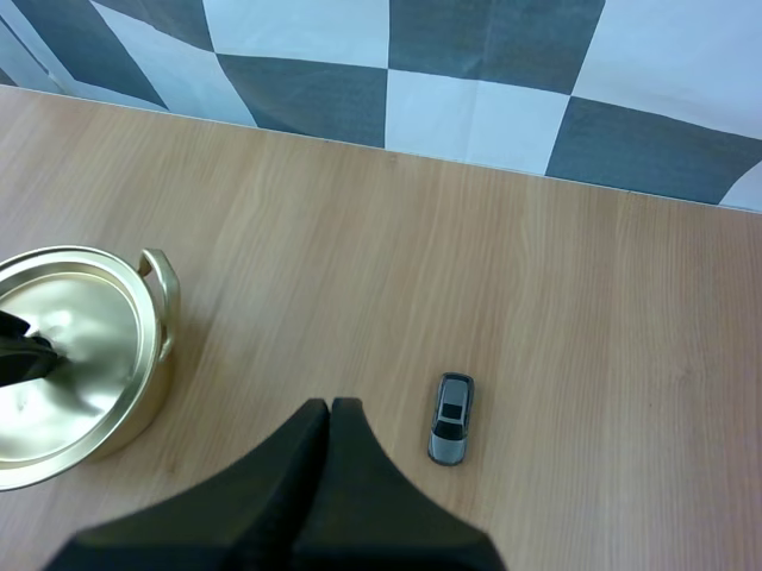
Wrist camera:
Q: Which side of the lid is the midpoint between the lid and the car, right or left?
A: right
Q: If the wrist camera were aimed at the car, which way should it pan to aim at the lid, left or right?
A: left
